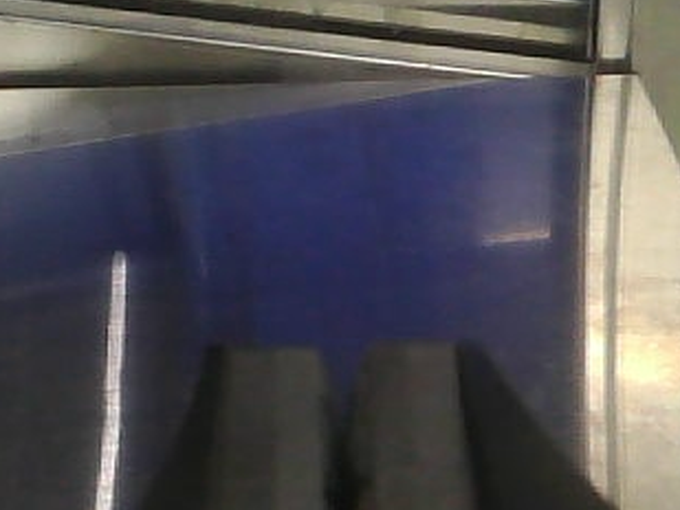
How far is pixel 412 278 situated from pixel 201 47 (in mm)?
222

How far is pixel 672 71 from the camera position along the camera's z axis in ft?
1.75

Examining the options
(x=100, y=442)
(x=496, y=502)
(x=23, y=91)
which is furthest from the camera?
(x=23, y=91)

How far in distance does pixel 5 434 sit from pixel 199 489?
0.775 ft

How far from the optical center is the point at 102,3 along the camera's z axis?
55.3 centimetres

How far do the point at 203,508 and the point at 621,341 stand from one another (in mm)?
278

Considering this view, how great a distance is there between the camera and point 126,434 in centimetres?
31.2

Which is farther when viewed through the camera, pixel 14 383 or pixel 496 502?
pixel 14 383

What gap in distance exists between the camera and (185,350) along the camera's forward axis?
346 mm

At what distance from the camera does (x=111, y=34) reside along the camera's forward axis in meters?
0.54

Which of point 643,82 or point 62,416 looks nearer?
point 62,416

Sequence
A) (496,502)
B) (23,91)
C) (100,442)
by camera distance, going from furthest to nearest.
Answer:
1. (23,91)
2. (100,442)
3. (496,502)

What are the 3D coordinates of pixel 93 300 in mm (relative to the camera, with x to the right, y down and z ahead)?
(-82, 15, 369)

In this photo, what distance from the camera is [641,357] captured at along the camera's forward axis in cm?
34.2

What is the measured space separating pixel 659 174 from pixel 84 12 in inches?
11.38

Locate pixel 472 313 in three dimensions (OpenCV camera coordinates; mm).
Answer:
(44, 19, 364)

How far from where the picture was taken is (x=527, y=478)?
0.09 meters

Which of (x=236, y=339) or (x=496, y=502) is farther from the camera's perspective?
(x=236, y=339)

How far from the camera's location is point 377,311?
0.36 metres

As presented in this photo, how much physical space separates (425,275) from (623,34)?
0.687ft

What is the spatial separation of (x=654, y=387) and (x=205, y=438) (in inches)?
9.96

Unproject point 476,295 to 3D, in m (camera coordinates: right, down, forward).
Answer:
(0.046, 0.014, 0.373)

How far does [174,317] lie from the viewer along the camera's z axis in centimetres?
36.1
